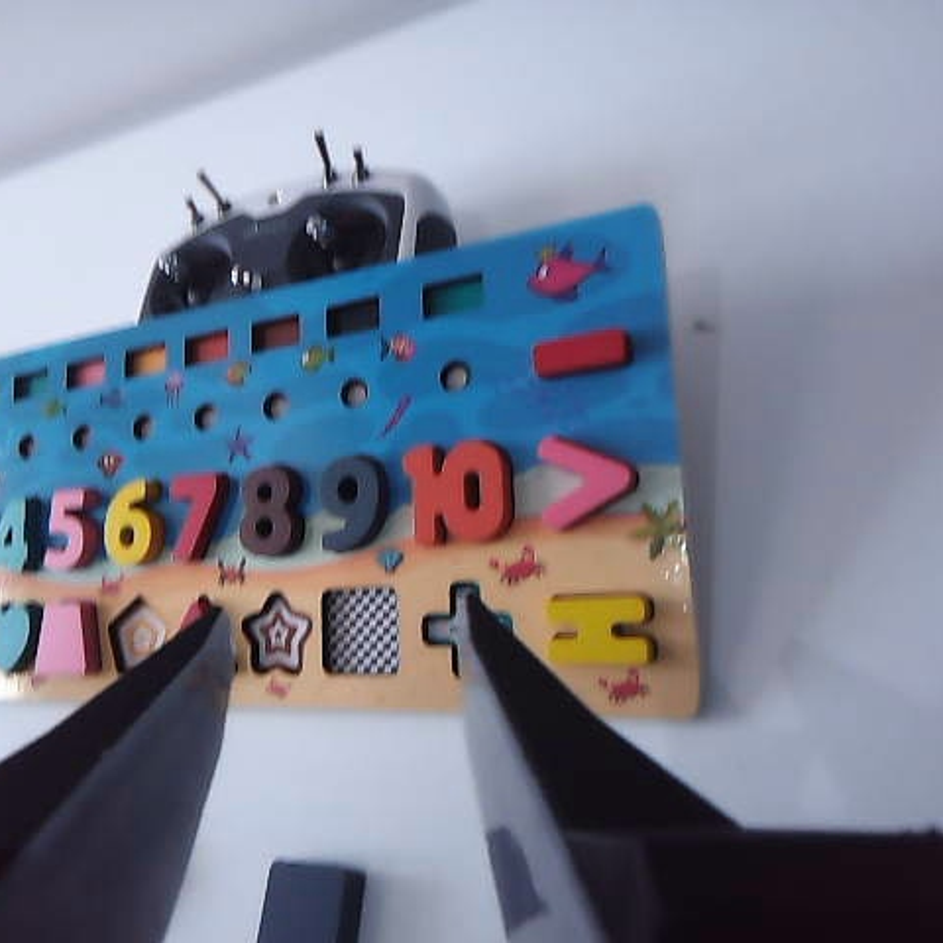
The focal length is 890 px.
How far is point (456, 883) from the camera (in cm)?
29.3
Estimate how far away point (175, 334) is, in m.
0.402
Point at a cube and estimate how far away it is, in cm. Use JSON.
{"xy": [307, 904], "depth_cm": 29.9}
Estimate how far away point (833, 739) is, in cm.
26.3
